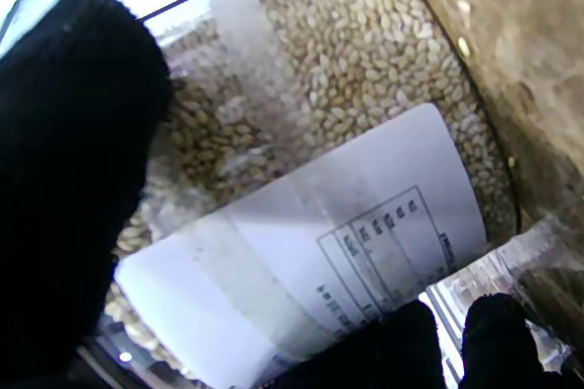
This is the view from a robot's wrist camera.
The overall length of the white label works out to 60 mm.
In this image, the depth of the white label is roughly 93 mm.
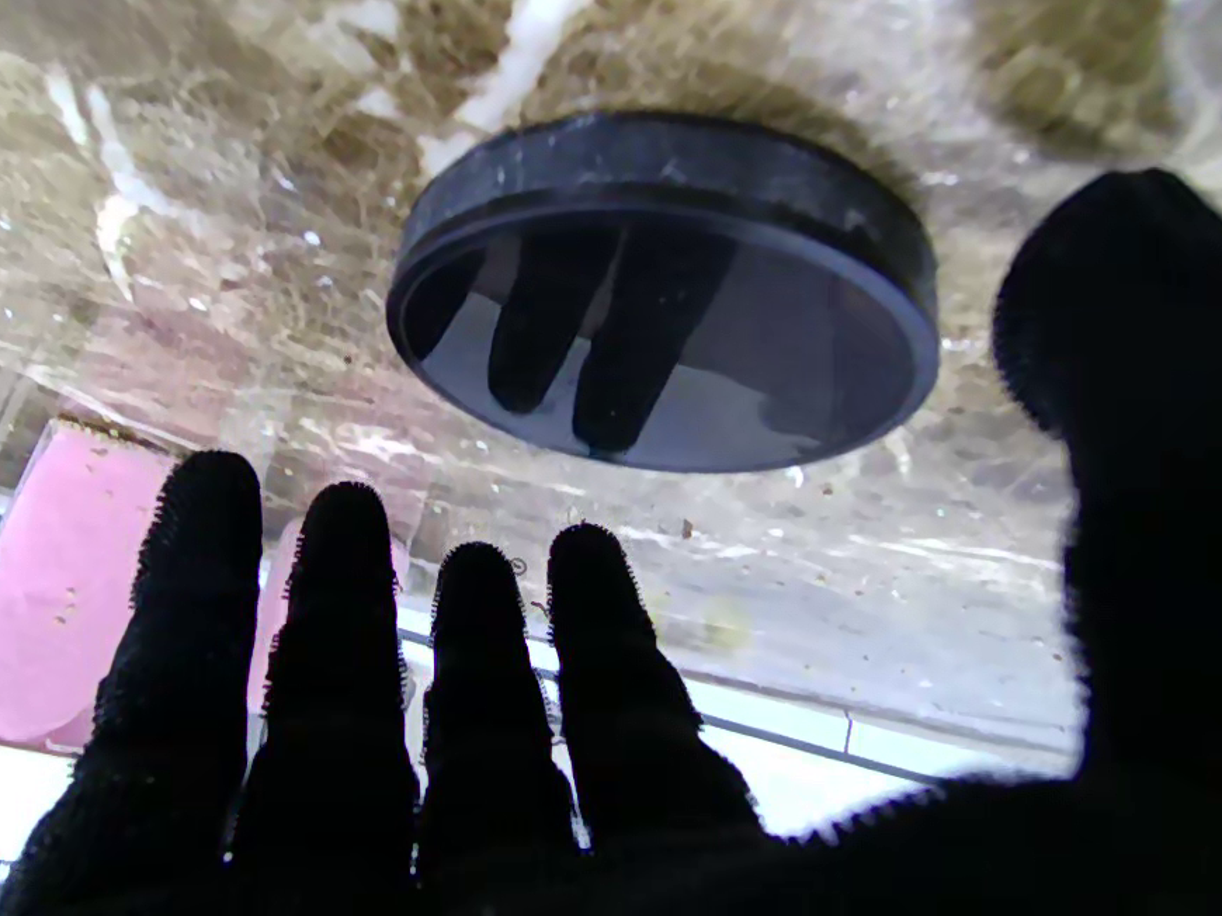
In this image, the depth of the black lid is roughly 107 mm.
